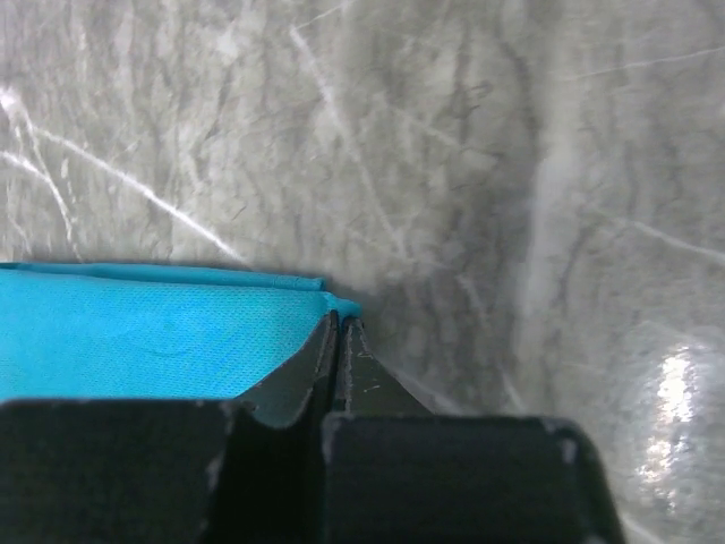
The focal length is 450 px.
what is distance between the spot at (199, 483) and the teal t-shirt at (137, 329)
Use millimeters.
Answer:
179 mm
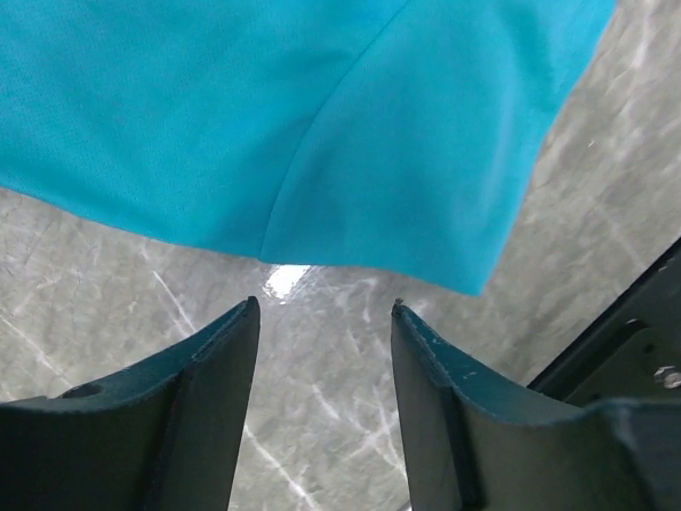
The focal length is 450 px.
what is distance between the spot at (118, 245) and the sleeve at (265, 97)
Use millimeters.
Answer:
93 mm
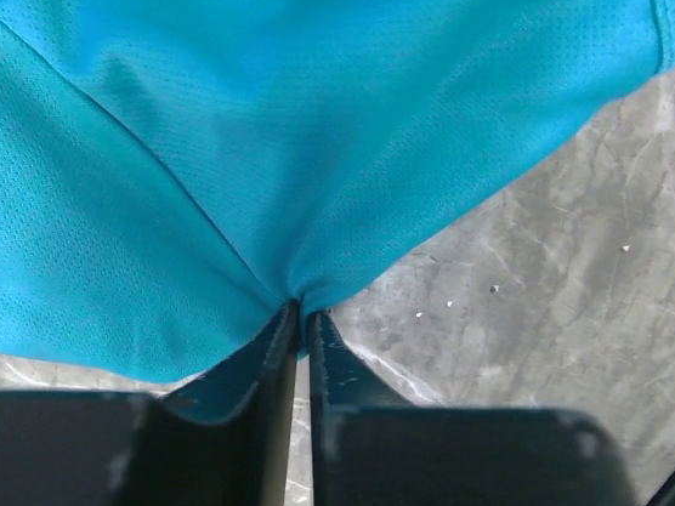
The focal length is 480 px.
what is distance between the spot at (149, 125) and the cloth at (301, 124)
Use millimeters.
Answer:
42 mm
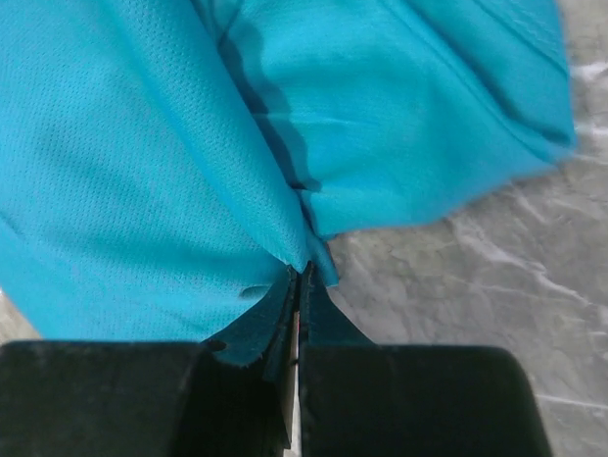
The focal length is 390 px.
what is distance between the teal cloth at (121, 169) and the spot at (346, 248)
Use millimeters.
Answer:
87 mm
